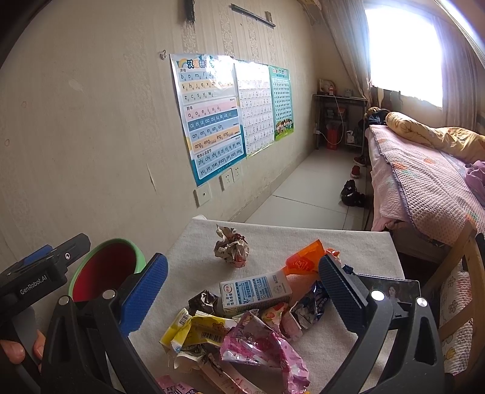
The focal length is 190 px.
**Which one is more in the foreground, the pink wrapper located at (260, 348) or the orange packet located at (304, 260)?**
The pink wrapper

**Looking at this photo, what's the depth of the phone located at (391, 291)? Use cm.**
23.7 centimeters

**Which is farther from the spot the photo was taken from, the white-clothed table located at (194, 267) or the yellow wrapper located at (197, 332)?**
The white-clothed table

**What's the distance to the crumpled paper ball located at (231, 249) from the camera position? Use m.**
0.336 meters

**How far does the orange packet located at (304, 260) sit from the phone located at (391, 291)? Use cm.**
19.5 centimeters

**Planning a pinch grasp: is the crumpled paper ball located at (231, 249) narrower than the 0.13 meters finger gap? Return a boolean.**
True

